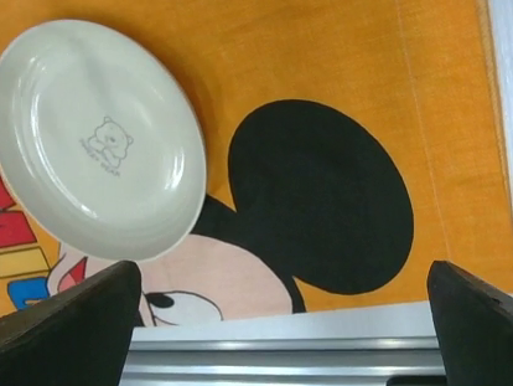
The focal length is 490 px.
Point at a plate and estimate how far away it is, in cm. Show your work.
Position in the image: (97, 134)
Edges: (6, 49), (189, 233)
Span in the image = sqrt((189 - 6)^2 + (233 - 49)^2) = 260 px
True span: about 19.8 cm
Distance from the camera = focal length * true span / span in the image = 490 * 19.8 / 260 = 37.3 cm
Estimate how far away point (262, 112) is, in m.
0.35
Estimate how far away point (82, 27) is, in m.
0.35
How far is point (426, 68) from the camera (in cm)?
31.4
